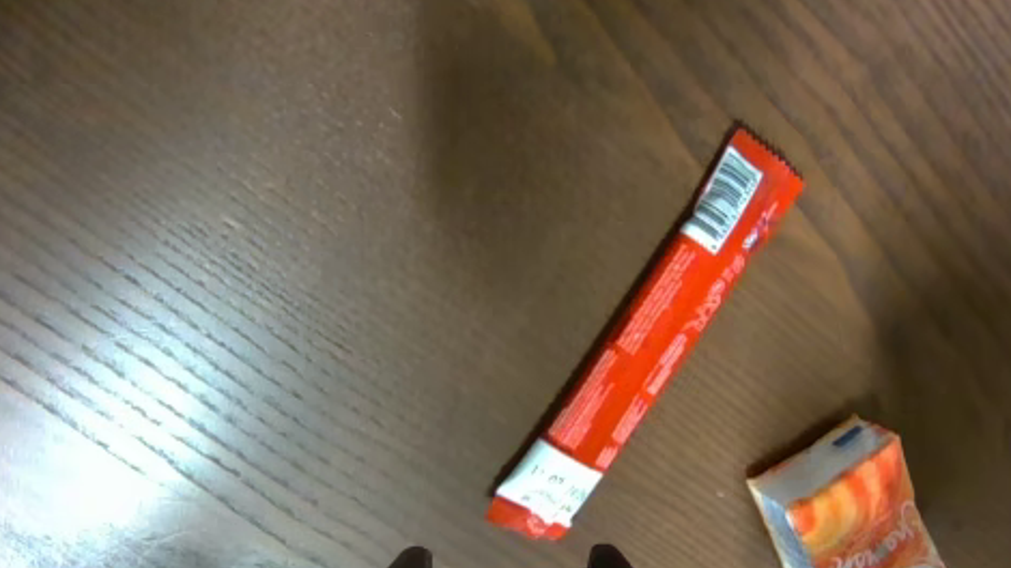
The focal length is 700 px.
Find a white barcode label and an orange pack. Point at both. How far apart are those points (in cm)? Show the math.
White barcode label: at (734, 183), depth ~ 23.0 cm
Orange pack: at (833, 495), depth ~ 23.8 cm
Gap across the image ~ 11.1 cm
Depth gap = 23.8 - 23.0 = 0.8 cm
Distance = sqrt(gap across the image**2 + depth gap**2) = sqrt(11.1**2 + 0.8**2) = 11.1 cm
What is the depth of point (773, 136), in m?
0.239
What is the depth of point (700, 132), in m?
0.233
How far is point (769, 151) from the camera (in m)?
0.234
